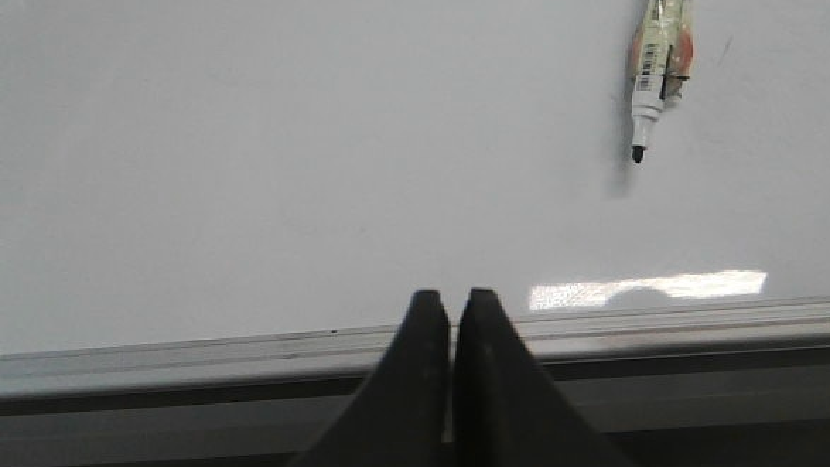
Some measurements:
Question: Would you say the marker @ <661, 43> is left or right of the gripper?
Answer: I'd say right.

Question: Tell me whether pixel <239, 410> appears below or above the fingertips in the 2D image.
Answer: In the 2D image, pixel <239, 410> is below the fingertips.

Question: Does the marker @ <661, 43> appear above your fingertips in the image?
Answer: Yes.

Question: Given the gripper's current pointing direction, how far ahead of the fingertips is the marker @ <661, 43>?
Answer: About 8.8in.

